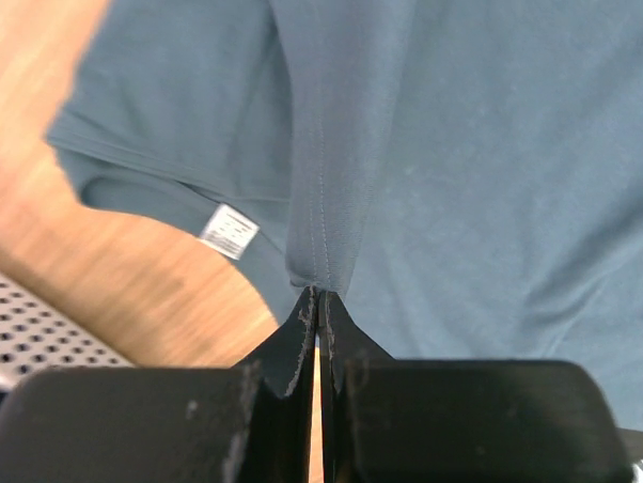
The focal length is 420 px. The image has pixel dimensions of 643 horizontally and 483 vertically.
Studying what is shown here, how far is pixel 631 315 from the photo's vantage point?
0.880ft

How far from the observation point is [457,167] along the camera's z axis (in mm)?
244

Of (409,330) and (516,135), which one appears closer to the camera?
(516,135)

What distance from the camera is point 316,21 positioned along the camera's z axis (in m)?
0.21

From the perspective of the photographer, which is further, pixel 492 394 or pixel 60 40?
pixel 60 40

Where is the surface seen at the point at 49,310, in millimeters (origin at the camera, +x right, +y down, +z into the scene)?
(-190, 48, 294)

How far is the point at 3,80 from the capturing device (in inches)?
9.88

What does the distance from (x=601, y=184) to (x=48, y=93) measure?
0.33 m

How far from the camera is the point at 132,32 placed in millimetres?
233

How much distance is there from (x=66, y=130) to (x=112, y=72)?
0.05 meters

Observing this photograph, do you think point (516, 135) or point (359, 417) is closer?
point (359, 417)

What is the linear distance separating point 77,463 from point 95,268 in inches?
11.81

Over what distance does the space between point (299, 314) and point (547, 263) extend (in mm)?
211

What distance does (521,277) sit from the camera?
0.874 ft

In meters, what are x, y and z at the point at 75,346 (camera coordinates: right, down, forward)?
(-0.167, 0.071, 0.285)

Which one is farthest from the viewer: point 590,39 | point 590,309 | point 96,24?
point 590,309

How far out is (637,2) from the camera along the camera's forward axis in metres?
0.20

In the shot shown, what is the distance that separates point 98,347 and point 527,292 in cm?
29.8

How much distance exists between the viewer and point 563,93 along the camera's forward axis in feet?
0.73

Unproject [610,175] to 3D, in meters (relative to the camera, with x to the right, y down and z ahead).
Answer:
(0.168, -0.038, 0.238)

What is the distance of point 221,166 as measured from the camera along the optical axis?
10.11 inches

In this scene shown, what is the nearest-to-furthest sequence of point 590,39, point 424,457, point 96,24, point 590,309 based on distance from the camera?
point 424,457, point 590,39, point 96,24, point 590,309

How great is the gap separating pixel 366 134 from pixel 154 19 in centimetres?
13.5
